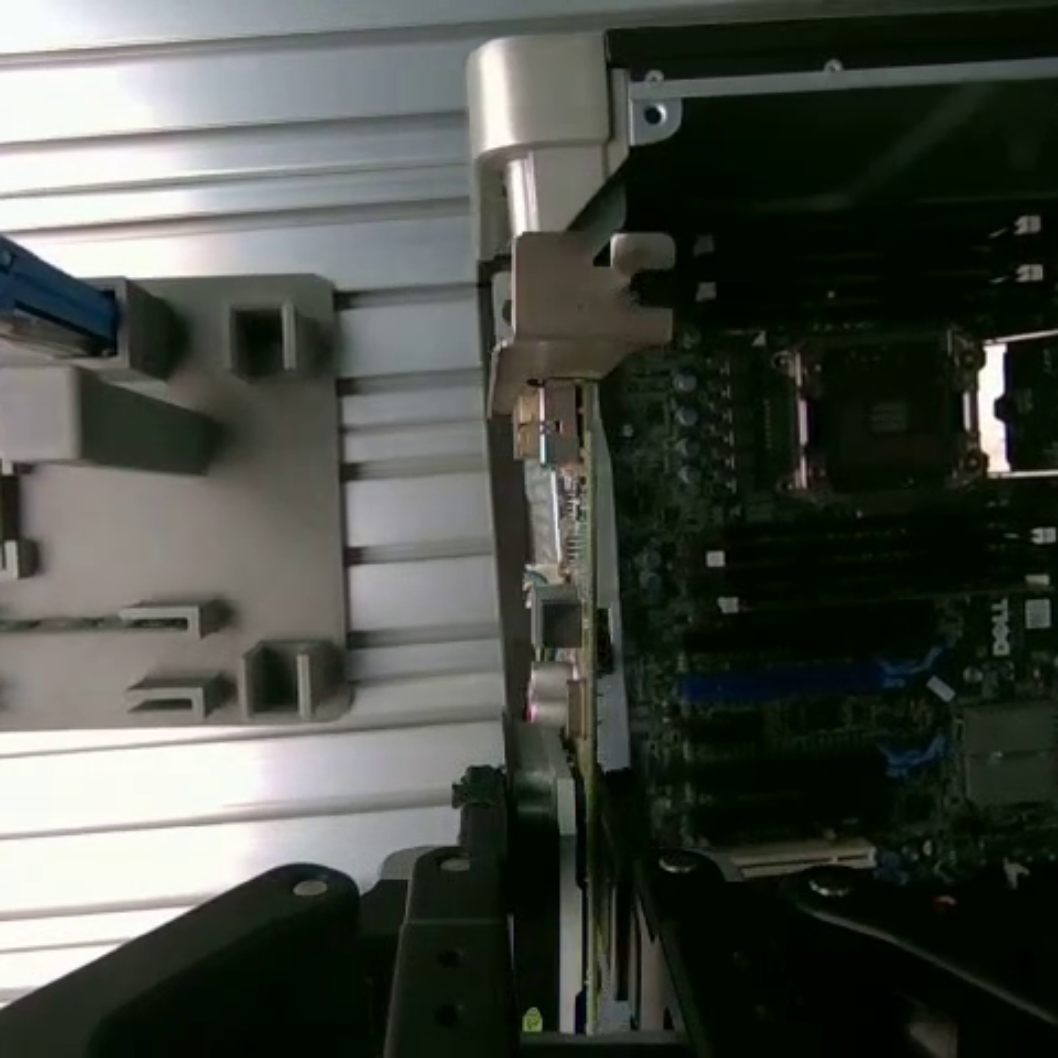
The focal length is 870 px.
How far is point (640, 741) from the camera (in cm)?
39.8
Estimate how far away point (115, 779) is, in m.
0.415
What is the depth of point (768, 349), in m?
0.388
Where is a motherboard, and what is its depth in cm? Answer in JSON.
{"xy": [904, 450], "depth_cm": 39.0}
